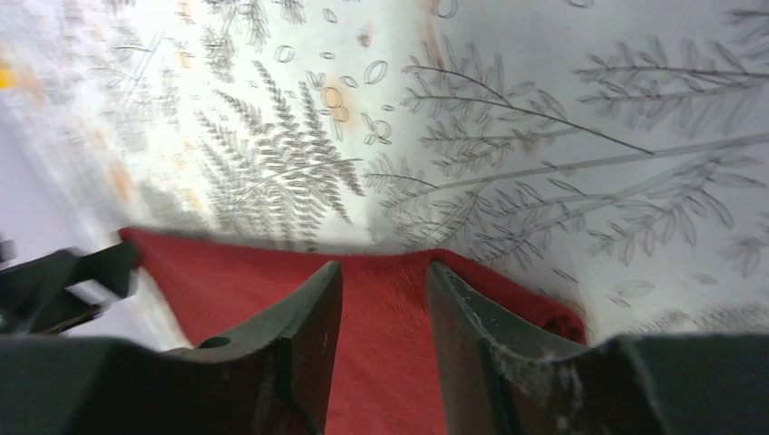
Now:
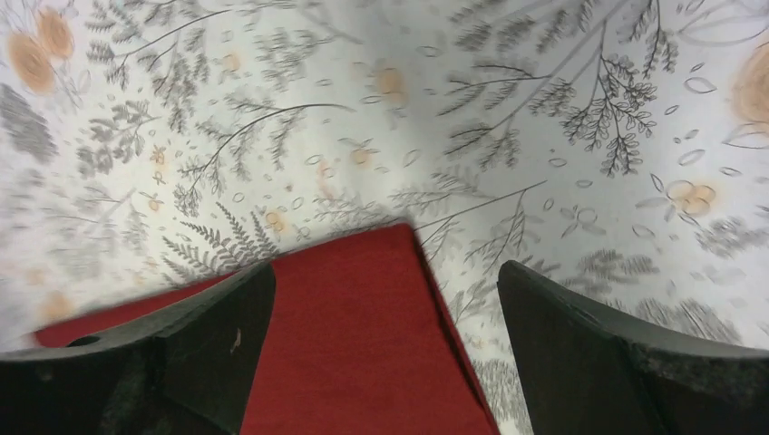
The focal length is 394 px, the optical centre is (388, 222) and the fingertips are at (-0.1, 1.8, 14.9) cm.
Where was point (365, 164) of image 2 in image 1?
out of view
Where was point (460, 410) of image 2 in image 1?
out of view
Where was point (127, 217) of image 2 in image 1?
[161, 75]
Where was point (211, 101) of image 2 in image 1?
out of view
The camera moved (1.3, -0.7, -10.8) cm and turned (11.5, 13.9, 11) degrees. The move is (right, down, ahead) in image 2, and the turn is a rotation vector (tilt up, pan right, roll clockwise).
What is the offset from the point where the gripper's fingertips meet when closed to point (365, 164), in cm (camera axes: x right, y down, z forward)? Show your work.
Same point in image 1: out of view, so can't triangulate
Depth by eye ≈ 20.8 cm
Right of the camera = (x − centre x) × depth ÷ focal length = (365 − 388) × 20.8 ÷ 394 = -1.2 cm
Down from the camera = (y − centre y) × depth ÷ focal length = (164 − 222) × 20.8 ÷ 394 = -3.1 cm
Offset = (right, down, depth) − fingertips = (-1.2, -3.1, 20.8) − (-0.1, 1.8, 14.9) = (-1.1, -4.9, 5.9) cm
Is that point where the fingertips would close? no
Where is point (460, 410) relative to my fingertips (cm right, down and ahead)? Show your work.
Same point in image 1: out of view, so can't triangulate
Depth by eye ≈ 25.3 cm
Right of the camera = (x − centre x) × depth ÷ focal length = (460 − 388) × 25.3 ÷ 394 = 4.6 cm
Down from the camera = (y − centre y) × depth ÷ focal length = (410 − 222) × 25.3 ÷ 394 = 12.1 cm
Offset = (right, down, depth) − fingertips = (4.6, 12.1, 25.3) − (-0.1, 1.8, 14.9) = (4.7, 10.3, 10.4) cm
Is that point where the fingertips would close? no
